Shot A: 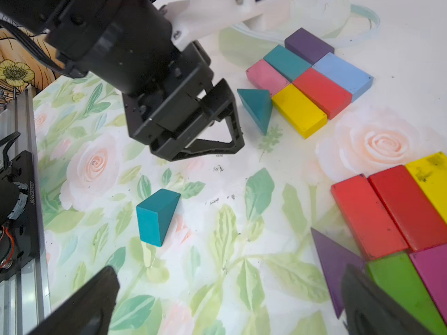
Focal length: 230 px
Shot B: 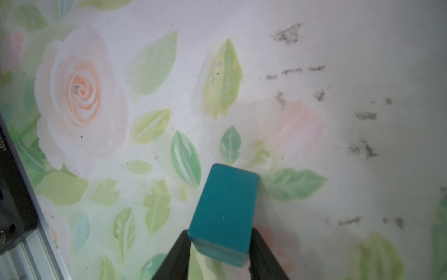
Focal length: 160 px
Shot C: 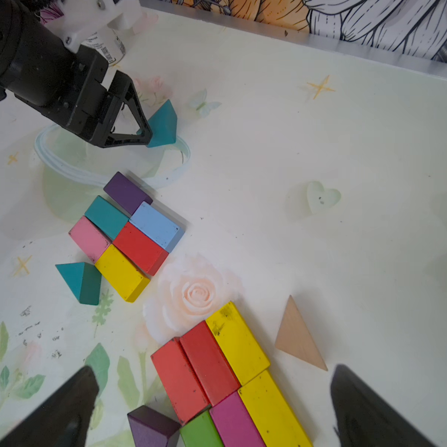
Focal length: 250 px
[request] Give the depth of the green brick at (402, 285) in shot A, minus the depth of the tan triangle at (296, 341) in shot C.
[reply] -4 centimeters
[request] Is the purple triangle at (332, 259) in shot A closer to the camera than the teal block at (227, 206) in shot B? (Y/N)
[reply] N
